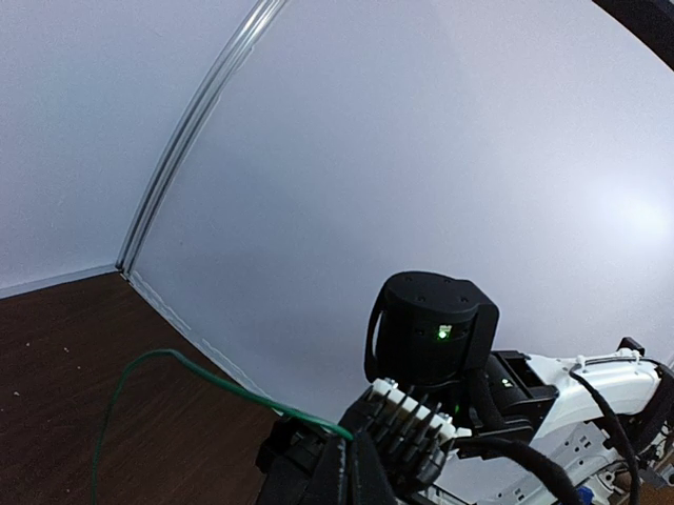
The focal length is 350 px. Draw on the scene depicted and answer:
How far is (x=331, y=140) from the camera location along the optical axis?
21.69 inches

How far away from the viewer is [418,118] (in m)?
0.519

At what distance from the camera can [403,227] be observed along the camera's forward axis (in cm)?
54.8

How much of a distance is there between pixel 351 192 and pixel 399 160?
9.2 centimetres

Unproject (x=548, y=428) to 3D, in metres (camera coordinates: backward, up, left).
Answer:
(-0.228, -0.131, -0.160)

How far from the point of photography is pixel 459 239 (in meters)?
0.533

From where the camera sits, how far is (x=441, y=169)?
0.524 metres

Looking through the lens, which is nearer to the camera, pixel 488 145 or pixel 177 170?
pixel 488 145

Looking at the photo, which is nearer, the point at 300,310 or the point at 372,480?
the point at 372,480

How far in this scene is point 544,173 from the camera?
1.607ft

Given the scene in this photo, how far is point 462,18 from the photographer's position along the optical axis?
0.477 m

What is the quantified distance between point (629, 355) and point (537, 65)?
459 mm

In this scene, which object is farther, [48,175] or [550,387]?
[48,175]

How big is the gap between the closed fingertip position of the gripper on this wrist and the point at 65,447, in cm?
39.9

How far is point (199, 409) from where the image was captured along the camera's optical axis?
468 millimetres

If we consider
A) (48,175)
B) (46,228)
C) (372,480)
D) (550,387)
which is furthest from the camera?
(46,228)

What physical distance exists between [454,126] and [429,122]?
0.133 ft

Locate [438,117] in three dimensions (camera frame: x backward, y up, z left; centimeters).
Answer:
(-51.3, 22.9, -14.5)

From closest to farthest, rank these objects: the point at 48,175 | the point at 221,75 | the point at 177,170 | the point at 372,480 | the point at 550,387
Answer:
the point at 372,480 < the point at 550,387 < the point at 48,175 < the point at 221,75 < the point at 177,170

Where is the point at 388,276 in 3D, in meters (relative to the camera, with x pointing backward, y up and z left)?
(-0.563, -0.021, -0.067)

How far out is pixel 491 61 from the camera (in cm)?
48.0

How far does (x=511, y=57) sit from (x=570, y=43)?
123 millimetres

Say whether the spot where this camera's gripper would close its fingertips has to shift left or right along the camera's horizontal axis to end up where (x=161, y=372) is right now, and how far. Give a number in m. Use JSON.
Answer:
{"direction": "left", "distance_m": 0.286}

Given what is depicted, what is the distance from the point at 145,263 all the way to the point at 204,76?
39.0cm

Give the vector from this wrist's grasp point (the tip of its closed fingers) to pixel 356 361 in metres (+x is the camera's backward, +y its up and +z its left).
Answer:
(-0.501, -0.116, -0.017)

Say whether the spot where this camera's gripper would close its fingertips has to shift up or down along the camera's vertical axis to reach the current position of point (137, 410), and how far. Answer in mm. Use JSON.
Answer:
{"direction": "down", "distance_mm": 146}

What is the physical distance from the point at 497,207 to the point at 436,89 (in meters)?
0.211
